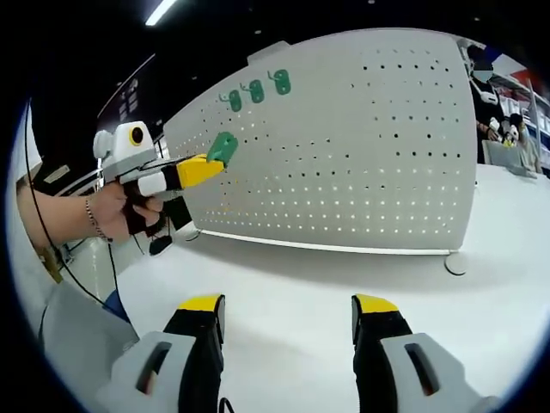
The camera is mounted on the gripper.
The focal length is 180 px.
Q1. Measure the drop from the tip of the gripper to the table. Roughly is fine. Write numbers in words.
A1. twelve centimetres

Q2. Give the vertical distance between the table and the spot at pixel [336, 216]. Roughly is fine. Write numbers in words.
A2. eight centimetres

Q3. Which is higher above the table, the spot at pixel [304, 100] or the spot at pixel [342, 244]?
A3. the spot at pixel [304, 100]

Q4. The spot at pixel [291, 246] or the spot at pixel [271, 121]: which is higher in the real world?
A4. the spot at pixel [271, 121]

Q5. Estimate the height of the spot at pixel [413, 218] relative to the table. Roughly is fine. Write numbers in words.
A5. eight centimetres

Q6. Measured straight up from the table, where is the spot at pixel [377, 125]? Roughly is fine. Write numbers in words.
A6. twenty-two centimetres

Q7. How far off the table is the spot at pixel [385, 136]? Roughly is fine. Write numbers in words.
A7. twenty-one centimetres

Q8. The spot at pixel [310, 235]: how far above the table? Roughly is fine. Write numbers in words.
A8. three centimetres

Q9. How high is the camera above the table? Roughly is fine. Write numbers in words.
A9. twenty-three centimetres

